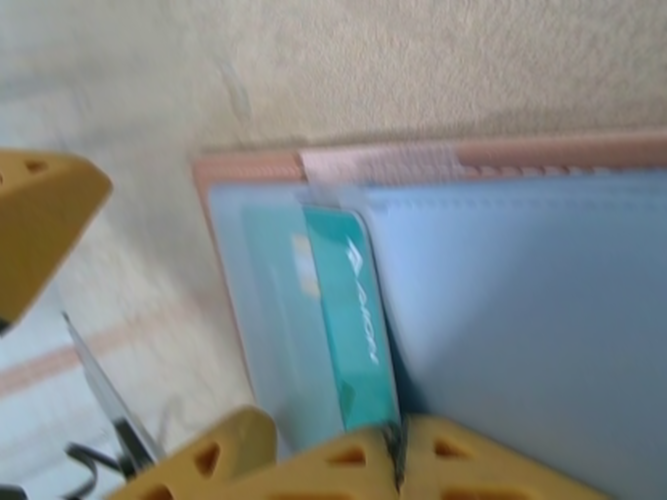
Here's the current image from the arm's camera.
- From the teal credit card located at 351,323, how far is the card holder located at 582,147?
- The actual distance between the teal credit card located at 351,323 and the card holder located at 582,147 is close to 0.054 m.
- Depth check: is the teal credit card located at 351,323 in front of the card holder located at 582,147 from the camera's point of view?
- no
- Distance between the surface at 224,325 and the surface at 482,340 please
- Taking depth into account, the surface at 224,325 and the surface at 482,340 are 0.130 m apart.
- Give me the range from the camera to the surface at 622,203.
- Relative to the camera, the surface at 622,203 sits at a depth of 0.056 m.
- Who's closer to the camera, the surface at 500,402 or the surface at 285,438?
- When the surface at 500,402 and the surface at 285,438 are compared by distance to the camera, the closer is the surface at 500,402.
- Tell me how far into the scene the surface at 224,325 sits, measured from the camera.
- The distance from the camera to the surface at 224,325 is 0.198 m.
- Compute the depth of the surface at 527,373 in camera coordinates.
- Relative to the camera, the surface at 527,373 sits at a depth of 0.074 m.
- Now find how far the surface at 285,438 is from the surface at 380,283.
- The 3D distance between the surface at 380,283 and the surface at 285,438 comes to 0.072 m.
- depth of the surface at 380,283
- Looking through the camera, the surface at 380,283 is about 0.095 m away.
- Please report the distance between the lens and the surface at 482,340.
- In camera coordinates, the surface at 482,340 has a depth of 0.079 m.
